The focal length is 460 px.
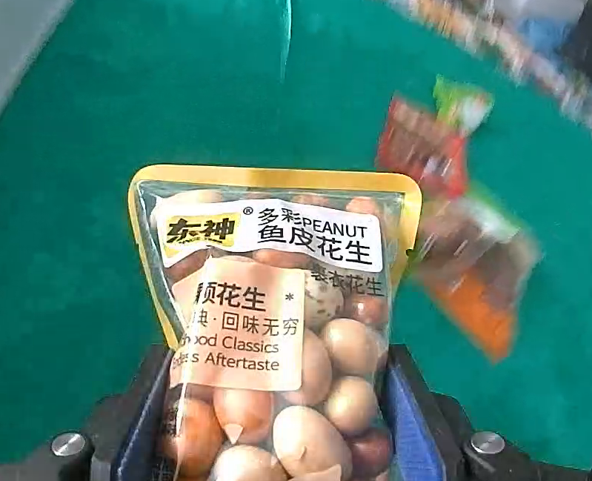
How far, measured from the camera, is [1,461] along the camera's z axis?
138 millimetres

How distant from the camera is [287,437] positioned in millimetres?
89

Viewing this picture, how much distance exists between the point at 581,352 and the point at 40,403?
397 mm

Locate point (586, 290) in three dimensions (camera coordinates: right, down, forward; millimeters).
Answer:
(292, 50, 388)

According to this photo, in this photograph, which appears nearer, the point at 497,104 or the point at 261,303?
the point at 261,303

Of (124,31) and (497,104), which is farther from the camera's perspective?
(497,104)

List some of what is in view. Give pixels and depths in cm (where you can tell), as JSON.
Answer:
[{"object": "orange-and-clear pack", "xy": [481, 267]}, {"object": "green cloth", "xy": [92, 144], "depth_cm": 23.6}, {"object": "red pack", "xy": [422, 152], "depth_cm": 35.8}]

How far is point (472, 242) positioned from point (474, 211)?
3.7cm

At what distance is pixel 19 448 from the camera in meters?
0.145

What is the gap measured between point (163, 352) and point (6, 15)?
18.5 centimetres

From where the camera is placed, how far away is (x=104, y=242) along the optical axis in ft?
0.687

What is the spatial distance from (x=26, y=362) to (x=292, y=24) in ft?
1.213

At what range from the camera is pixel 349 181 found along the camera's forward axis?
13.2 cm

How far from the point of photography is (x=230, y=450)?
8.8 cm

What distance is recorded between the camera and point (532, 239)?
383 mm

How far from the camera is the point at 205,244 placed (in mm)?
114

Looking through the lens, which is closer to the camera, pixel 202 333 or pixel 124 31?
pixel 202 333

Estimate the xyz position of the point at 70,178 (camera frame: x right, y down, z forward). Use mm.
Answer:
(-119, -33, 219)
